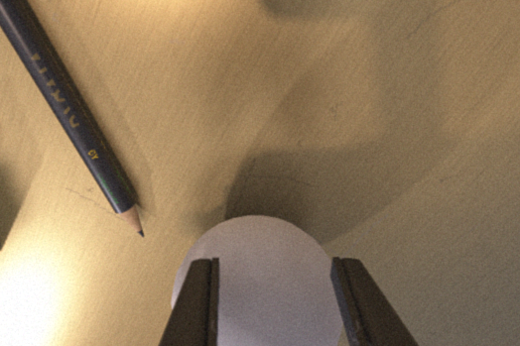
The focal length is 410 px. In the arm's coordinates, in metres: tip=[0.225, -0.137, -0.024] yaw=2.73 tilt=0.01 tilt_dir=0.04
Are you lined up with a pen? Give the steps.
Pen: at (37, 58)
Going straight down, the gripper lands at: (264, 180)
Offset right in the picture ~ -0.060 m
Offset up in the picture ~ 0.043 m
Picture right, in the arm's axes = (cos(yaw), sin(yaw)) = (cos(2.73), sin(2.73)) = (-0.916, 0.400)
Picture up, in the arm's axes = (-sin(yaw), cos(yaw)) = (-0.400, -0.916)
Move = offset right * picture right + offset up * picture up = -0.060 * (-0.916, 0.400) + 0.043 * (-0.400, -0.916) = (0.038, -0.063) m
Target = tip + move = (0.225, -0.137) + (0.038, -0.063) = (0.263, -0.200) m
Distance to move = sqrt(0.038**2 + (-0.063)**2) = 0.074 m
Lined up (within 0.02 m)? 0.074 >= 0.02, so no
